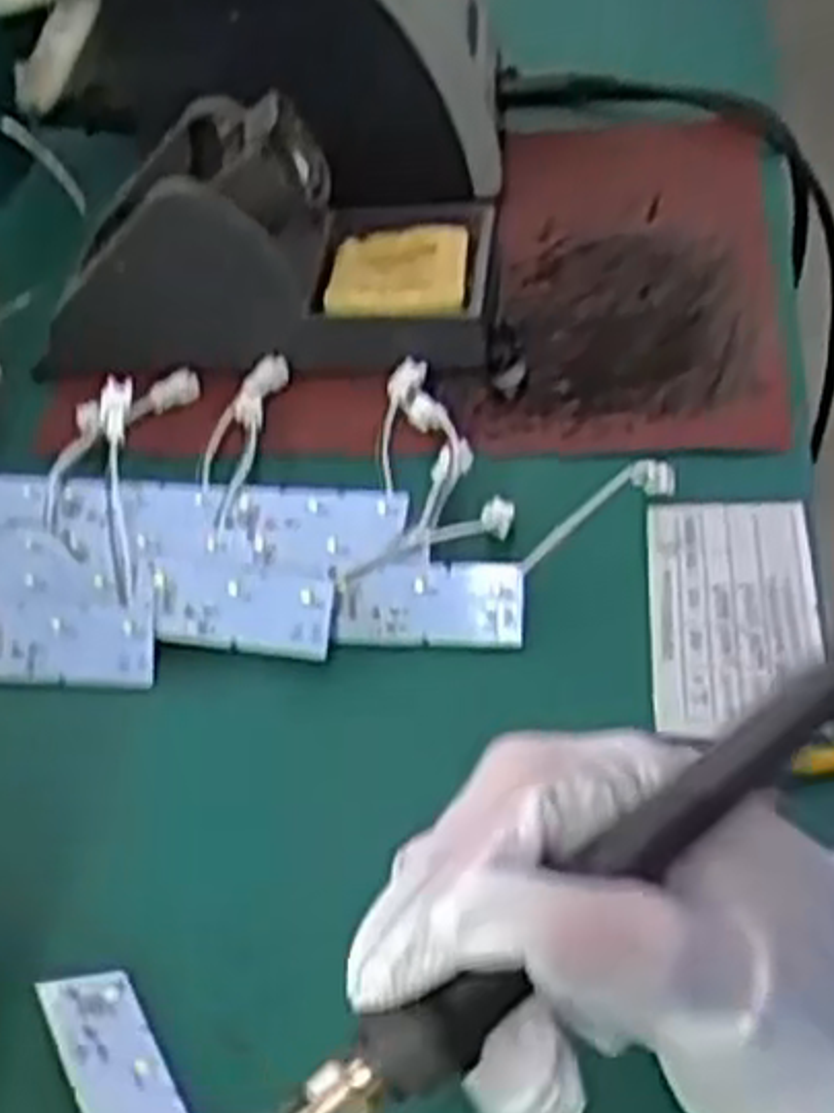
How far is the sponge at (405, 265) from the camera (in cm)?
57.1
